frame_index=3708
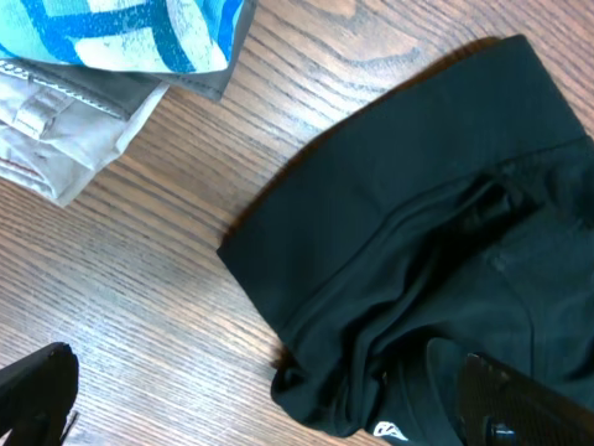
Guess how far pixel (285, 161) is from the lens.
210 mm
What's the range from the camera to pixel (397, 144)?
211 mm
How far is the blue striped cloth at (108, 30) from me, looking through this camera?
108 mm
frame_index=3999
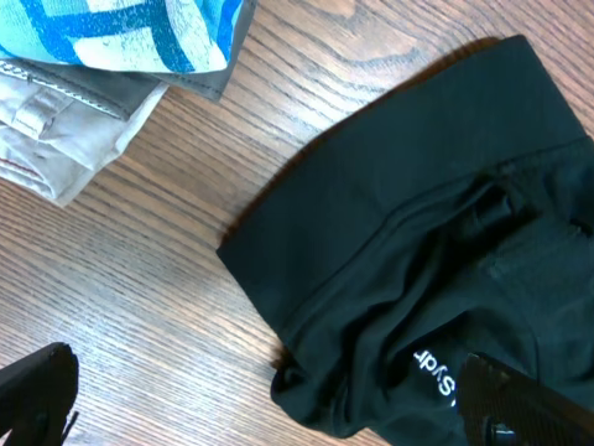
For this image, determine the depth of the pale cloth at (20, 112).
145 mm
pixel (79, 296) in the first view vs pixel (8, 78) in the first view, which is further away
pixel (79, 296) in the first view
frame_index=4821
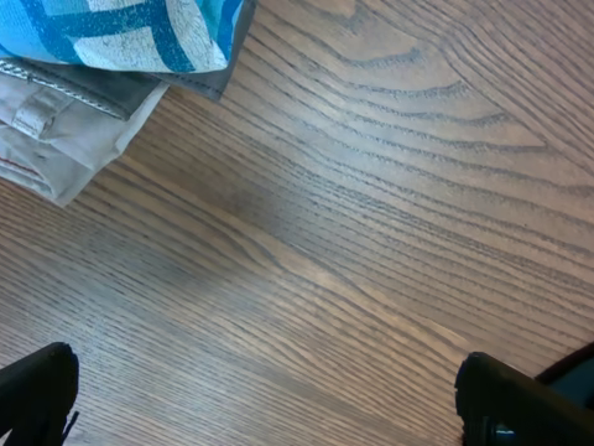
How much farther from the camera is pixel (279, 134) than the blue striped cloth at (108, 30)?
97 mm
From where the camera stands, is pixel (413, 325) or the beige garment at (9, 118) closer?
the beige garment at (9, 118)
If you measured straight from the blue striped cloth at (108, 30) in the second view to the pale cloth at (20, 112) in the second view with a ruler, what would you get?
66 mm
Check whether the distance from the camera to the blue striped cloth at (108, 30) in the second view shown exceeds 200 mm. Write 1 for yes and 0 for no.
0
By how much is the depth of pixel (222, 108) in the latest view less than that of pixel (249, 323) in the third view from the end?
32 mm
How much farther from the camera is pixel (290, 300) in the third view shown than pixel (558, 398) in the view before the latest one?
159 mm
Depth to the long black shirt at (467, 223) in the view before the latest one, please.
212 mm
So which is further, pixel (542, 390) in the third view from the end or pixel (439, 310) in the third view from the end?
pixel (439, 310) in the third view from the end
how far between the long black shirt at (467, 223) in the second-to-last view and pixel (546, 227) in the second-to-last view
34 mm
